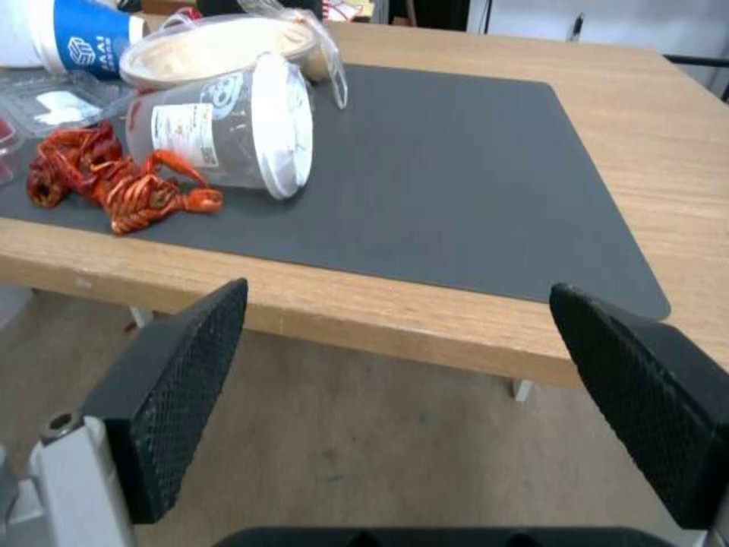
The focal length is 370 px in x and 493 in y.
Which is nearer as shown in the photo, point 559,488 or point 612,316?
point 612,316

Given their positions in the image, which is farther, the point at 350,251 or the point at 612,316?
the point at 350,251

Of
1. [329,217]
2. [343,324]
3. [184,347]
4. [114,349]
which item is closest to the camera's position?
[184,347]

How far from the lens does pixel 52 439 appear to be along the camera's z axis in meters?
0.060

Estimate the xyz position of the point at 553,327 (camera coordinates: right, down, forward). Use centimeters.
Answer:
(11.2, 2.3, 22.3)

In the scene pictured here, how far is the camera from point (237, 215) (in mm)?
296

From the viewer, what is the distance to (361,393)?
3.524ft

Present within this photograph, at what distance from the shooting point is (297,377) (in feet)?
3.600

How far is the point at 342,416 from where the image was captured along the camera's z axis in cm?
102.7

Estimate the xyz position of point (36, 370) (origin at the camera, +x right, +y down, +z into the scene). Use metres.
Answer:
(-0.985, 0.208, 1.074)

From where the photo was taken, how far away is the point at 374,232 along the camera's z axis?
0.925 ft

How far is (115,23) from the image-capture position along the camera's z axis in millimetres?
466

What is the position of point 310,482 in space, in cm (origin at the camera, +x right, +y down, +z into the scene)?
(-14.5, 38.4, 91.3)

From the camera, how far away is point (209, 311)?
0.092m

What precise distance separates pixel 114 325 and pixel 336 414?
0.779 metres

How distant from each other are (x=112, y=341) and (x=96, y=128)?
40.60 inches

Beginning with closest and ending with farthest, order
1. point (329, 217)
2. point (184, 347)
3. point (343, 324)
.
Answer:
point (184, 347)
point (343, 324)
point (329, 217)

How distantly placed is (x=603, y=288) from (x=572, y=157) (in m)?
0.164

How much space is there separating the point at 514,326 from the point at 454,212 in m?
0.102

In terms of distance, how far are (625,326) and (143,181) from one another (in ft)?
0.999

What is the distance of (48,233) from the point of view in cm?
28.0

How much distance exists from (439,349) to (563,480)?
90.5 centimetres

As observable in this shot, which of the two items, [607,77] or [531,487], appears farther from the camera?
[531,487]
